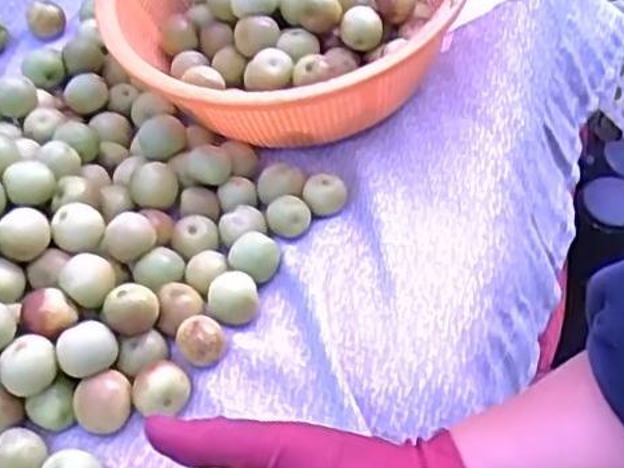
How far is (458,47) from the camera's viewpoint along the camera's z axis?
644 millimetres

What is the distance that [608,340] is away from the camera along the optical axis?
0.312 m

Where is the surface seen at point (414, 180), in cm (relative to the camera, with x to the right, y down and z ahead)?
(6.9, -3.6, 56.5)

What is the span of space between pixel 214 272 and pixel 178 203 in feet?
0.208

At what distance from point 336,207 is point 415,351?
13.7 cm

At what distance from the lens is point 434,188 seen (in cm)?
55.0

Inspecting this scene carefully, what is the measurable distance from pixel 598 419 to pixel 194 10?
0.489m

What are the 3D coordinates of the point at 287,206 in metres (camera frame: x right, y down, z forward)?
(-0.016, -0.018, 0.549)

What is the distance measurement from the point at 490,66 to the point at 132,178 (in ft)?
0.874

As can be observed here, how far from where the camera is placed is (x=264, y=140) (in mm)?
599

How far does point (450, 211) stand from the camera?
0.527m

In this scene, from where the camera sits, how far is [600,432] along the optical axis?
300 millimetres

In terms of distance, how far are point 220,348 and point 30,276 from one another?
0.128m

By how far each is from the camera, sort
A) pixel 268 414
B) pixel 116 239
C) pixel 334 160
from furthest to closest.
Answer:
pixel 334 160
pixel 116 239
pixel 268 414

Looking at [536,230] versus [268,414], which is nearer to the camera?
[268,414]

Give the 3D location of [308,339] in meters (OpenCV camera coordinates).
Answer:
(-0.002, 0.062, 0.495)

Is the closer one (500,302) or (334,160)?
(500,302)

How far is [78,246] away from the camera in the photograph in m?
0.527

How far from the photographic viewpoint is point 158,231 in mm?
549

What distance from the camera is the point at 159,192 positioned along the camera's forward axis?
1.853 feet

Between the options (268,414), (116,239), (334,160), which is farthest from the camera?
(334,160)

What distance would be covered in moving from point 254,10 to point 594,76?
11.60 inches

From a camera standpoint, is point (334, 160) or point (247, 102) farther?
point (334, 160)
